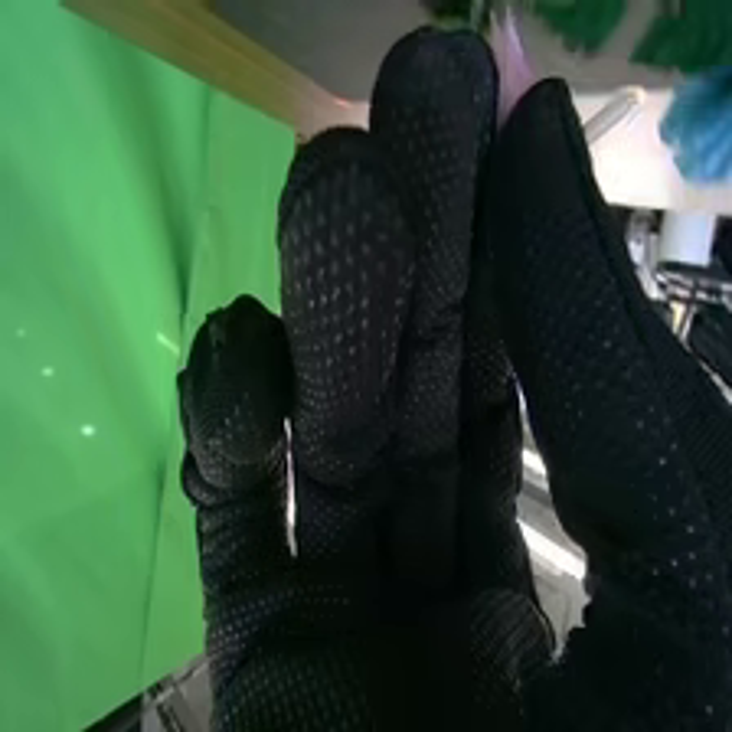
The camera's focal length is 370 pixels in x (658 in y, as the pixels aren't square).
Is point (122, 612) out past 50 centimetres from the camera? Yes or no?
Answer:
Yes.
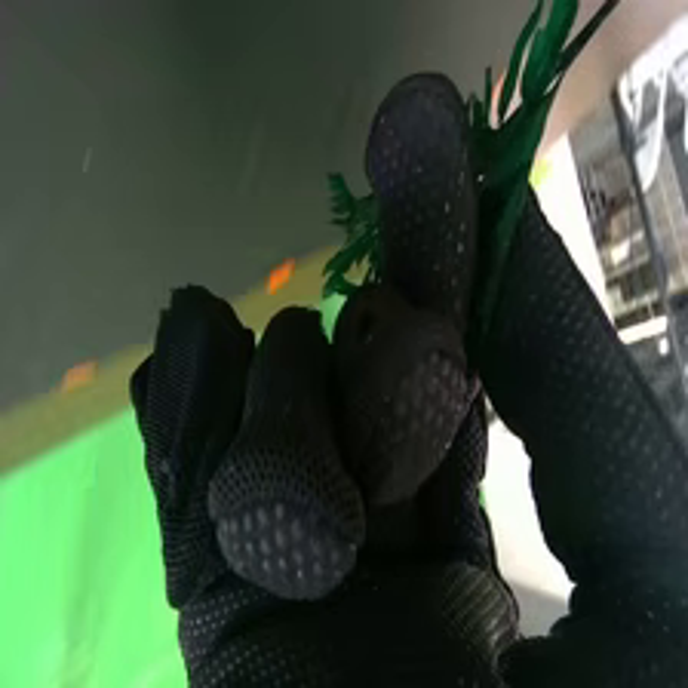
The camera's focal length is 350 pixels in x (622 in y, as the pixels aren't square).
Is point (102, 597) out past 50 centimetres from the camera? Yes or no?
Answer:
Yes.
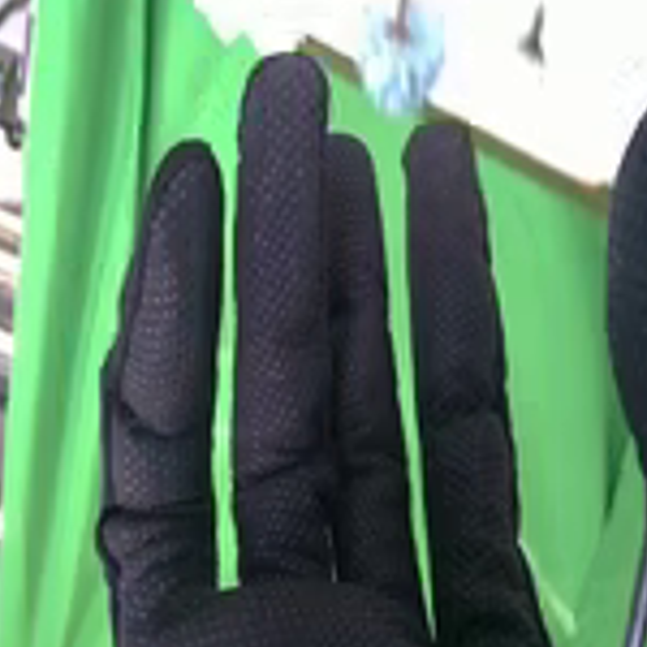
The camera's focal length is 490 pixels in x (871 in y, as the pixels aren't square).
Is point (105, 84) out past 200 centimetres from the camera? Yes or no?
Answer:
No.
